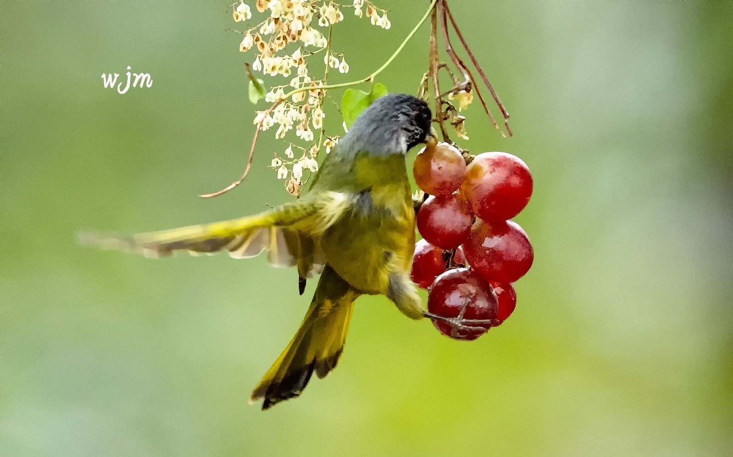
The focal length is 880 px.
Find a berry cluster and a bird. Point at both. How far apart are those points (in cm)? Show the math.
Berry cluster: at (471, 238), depth ≈ 44.7 cm
Bird: at (328, 237), depth ≈ 48.5 cm
Offset in the image plane ≈ 7.4 cm
Depth offset = 48.5 - 44.7 = 3.8 cm
Distance = √(offset in the image plane² + depth offset²) = √(7.4² + 3.8²) = 8.3 cm
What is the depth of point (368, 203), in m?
0.487
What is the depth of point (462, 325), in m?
0.440
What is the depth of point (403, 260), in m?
0.481
